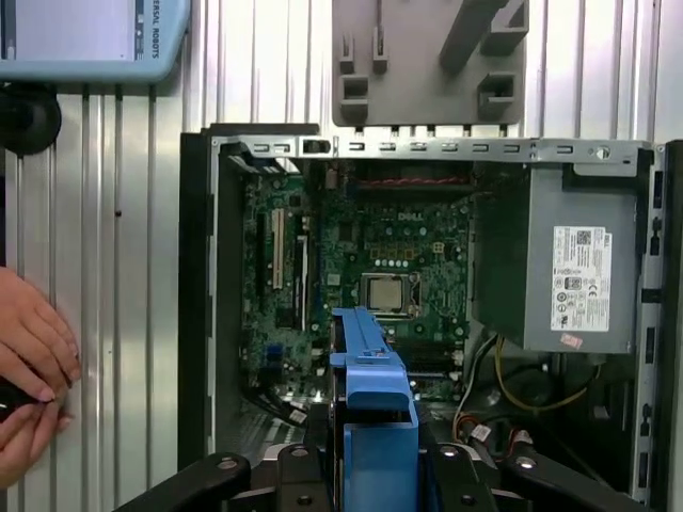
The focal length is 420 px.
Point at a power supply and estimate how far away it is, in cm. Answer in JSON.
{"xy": [571, 268], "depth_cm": 31.4}
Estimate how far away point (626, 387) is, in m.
0.31
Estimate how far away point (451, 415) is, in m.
0.47
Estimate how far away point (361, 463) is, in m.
0.12
